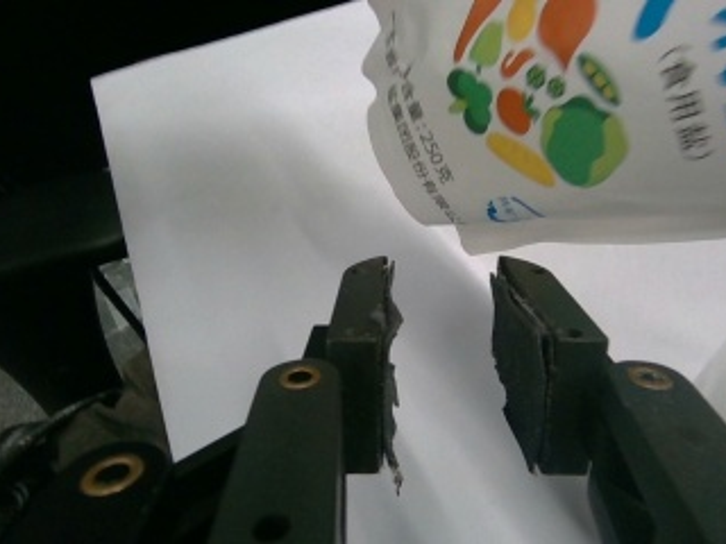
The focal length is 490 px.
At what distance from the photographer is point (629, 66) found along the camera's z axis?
87 mm

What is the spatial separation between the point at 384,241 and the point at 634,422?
7.03 inches

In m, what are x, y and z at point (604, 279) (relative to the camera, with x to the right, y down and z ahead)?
(0.102, 0.003, 0.200)

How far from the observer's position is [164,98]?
1.139 ft

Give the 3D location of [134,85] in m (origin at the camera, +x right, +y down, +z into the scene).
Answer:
(-0.162, -0.134, 0.365)

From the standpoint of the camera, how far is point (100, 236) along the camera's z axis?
1.093 feet

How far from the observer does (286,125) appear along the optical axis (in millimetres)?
307

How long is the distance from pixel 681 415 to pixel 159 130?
33.4cm

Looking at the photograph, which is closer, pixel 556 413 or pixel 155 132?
pixel 556 413

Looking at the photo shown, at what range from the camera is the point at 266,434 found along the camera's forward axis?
0.201 feet

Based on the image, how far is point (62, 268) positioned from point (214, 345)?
0.183 m

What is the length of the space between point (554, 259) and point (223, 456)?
0.180 m

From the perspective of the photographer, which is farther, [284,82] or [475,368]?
[284,82]

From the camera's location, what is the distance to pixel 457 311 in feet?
0.663

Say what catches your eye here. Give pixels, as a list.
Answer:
- pouch (622, 112)

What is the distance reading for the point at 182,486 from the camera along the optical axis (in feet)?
0.209

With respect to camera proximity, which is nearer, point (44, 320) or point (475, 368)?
point (475, 368)

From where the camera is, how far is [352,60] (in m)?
0.347
